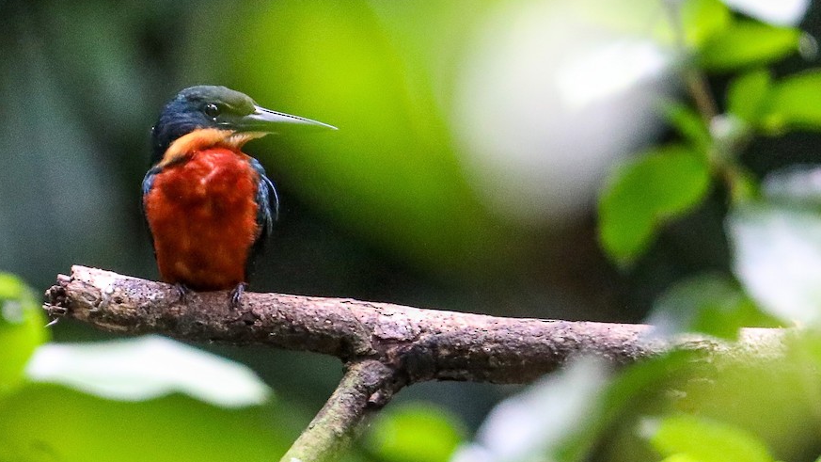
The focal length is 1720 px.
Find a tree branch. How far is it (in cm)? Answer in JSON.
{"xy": [367, 327], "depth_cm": 60.2}
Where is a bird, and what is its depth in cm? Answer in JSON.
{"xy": [211, 189], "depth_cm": 76.6}
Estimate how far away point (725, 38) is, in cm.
46.4
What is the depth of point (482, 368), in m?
0.60
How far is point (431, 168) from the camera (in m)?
0.35
